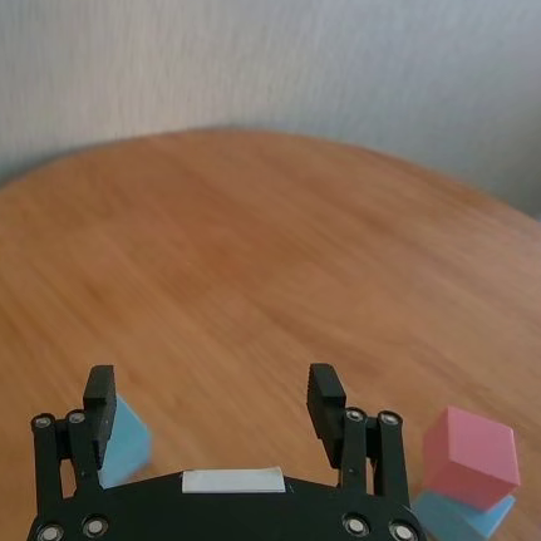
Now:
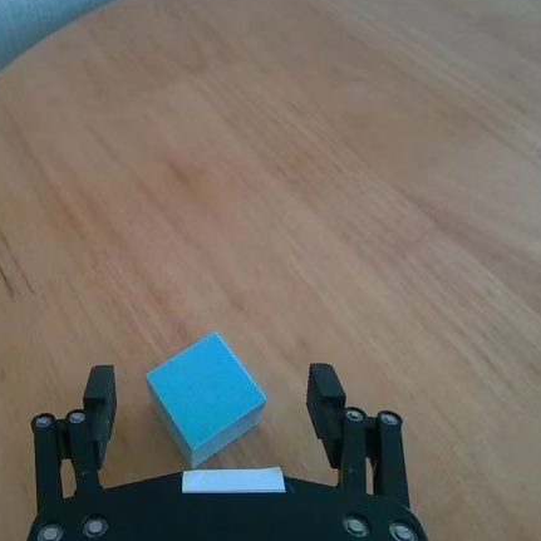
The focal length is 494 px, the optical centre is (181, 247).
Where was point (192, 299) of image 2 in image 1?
hidden
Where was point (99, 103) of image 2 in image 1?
[34, 242]
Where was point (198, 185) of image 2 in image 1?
[107, 299]
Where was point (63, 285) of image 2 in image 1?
[8, 374]
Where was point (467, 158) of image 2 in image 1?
[293, 274]
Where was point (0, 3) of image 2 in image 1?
out of view
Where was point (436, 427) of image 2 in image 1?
[268, 451]
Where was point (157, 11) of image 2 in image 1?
[77, 174]
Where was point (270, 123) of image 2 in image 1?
[159, 254]
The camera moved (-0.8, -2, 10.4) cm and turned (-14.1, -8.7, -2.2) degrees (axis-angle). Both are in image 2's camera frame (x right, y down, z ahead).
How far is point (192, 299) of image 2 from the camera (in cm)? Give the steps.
In image 1: hidden, so can't triangulate
Depth by eye: about 22.0 cm
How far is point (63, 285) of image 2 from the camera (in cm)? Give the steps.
In image 1: (8, 374)
Lens distortion: small
With the camera's turn undone = (8, 374) rotated by (14.1, 8.7, 2.2) degrees = (90, 242)
Disparity in y = 242 - 285 = -43 px
Pixels from centre = 242 - 247 = -5 px
Depth = (focal length * move down - pixels from centre * move ahead) / disparity = (494 * (-2) - (-5) * 10.4) / (-43) = (-988 - (-52)) / (-43) = -936 / (-43) = 21.8 cm
